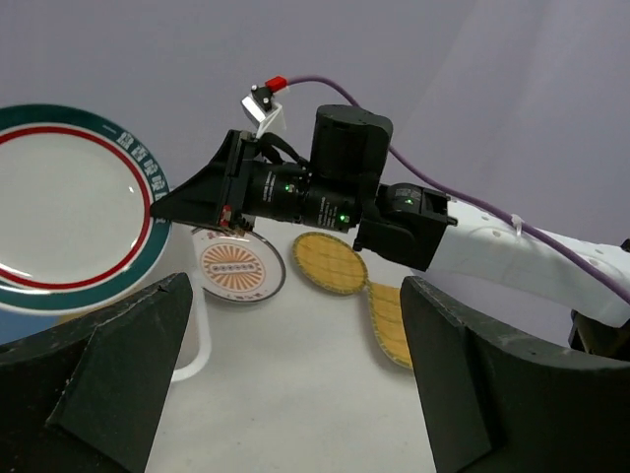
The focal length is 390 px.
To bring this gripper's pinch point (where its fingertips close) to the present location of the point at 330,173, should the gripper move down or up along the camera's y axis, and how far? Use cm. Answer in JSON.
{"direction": "up", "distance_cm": 7.8}

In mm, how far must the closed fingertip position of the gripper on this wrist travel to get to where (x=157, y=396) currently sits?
60

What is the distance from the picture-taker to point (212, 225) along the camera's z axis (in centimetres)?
37.5

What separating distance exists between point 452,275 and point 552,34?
0.55 meters

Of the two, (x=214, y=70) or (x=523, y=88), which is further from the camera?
(x=523, y=88)

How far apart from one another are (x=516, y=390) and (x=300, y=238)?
79.5 centimetres

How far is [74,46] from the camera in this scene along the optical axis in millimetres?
576

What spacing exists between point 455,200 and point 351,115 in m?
0.13

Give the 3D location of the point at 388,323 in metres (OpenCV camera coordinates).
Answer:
(0.160, 0.166, 0.768)

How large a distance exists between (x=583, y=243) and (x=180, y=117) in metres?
0.68

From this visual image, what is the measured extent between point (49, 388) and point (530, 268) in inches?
14.88

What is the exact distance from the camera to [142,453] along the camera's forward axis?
0.11m

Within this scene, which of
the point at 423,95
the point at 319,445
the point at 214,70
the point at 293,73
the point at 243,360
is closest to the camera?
the point at 319,445

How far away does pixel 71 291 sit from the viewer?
35.4cm

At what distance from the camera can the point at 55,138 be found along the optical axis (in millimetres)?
373

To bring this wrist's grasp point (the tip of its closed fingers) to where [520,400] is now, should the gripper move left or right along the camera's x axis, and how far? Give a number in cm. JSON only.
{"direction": "right", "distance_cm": 4.2}

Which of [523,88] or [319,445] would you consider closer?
[319,445]

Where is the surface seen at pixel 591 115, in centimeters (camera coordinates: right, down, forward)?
(53.2, -23.3, 71.7)

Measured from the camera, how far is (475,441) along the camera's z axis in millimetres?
83

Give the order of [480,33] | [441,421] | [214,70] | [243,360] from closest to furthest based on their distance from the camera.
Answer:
[441,421]
[243,360]
[214,70]
[480,33]

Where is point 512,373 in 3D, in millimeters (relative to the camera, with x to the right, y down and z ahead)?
(36, 24, 68)

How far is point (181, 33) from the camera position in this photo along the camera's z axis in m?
0.63

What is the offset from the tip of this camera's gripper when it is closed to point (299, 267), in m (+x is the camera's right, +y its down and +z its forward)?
(-0.011, 0.038, 0.632)

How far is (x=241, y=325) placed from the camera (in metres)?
0.64

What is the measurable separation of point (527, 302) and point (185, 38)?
0.84 metres

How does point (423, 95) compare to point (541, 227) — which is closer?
point (541, 227)

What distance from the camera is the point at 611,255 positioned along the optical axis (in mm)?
350
